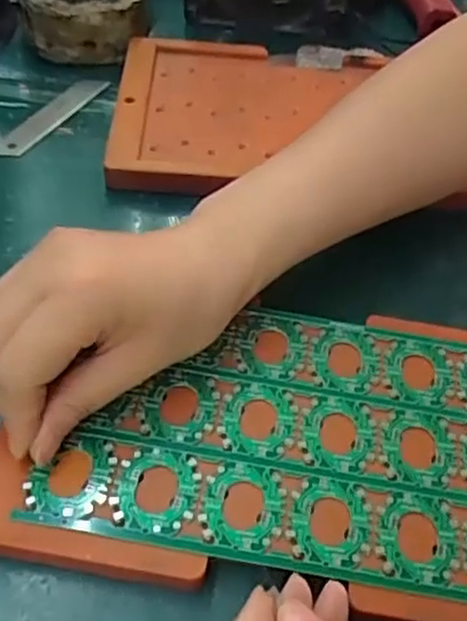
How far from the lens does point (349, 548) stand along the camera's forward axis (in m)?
0.25

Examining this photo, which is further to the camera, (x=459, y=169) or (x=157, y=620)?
(x=459, y=169)

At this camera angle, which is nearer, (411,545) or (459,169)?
(411,545)

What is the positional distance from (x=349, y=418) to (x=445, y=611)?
8.4 centimetres

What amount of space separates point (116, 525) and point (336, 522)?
8.4 cm

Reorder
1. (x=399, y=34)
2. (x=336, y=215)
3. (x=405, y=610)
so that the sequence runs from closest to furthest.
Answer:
(x=405, y=610)
(x=336, y=215)
(x=399, y=34)

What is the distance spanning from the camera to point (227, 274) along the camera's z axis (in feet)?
0.92

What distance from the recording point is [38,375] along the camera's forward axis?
0.24 m

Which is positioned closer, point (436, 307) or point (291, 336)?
point (291, 336)

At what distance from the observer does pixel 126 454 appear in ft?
0.89

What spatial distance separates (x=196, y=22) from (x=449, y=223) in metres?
0.25

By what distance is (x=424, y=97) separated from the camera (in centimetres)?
32.5

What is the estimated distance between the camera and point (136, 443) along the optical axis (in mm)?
275

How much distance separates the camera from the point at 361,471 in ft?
0.89

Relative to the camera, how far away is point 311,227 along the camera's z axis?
30.8 centimetres

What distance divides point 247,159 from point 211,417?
0.18m

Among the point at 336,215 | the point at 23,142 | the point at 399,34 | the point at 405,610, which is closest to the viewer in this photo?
the point at 405,610

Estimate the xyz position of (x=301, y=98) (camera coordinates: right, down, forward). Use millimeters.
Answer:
(45, -139, 444)

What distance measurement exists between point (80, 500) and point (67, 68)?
0.31 meters

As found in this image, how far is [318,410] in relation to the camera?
289 millimetres

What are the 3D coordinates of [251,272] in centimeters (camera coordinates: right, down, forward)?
(0.8, -1.7, 29.1)

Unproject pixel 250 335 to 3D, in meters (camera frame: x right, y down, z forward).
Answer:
(0.008, 0.012, 0.314)

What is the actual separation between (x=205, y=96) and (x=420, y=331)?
8.43 inches
